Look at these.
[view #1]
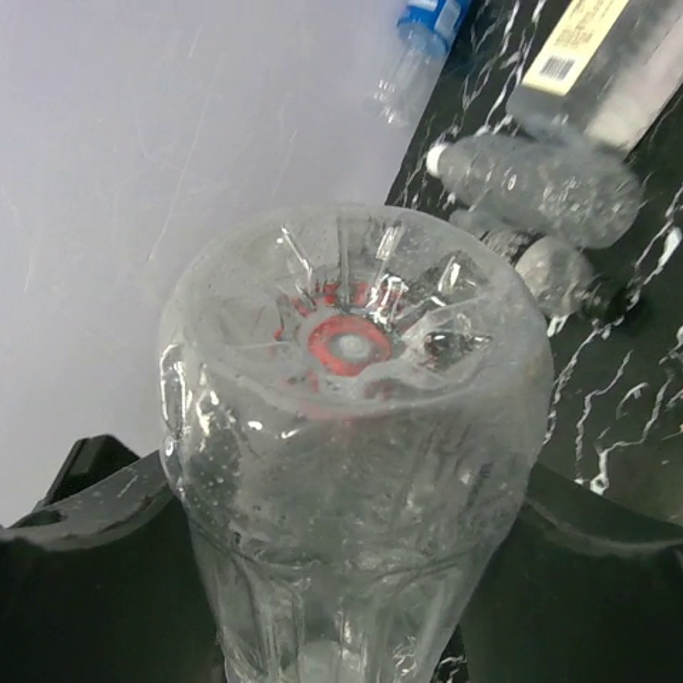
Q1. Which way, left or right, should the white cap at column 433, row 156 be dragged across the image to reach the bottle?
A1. right

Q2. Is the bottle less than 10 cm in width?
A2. yes

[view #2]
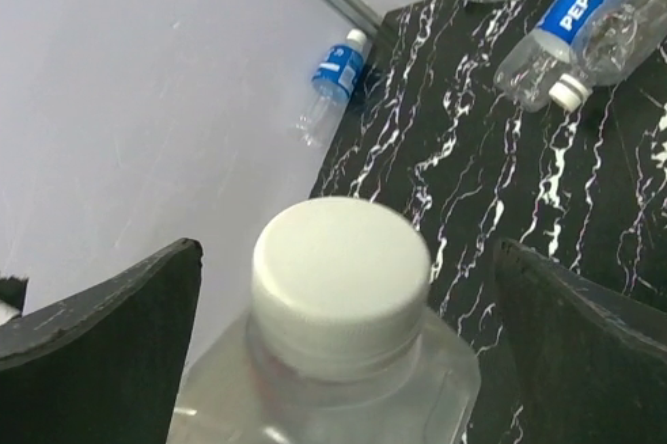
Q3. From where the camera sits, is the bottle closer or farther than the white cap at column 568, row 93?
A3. farther

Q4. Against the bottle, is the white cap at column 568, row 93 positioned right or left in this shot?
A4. right

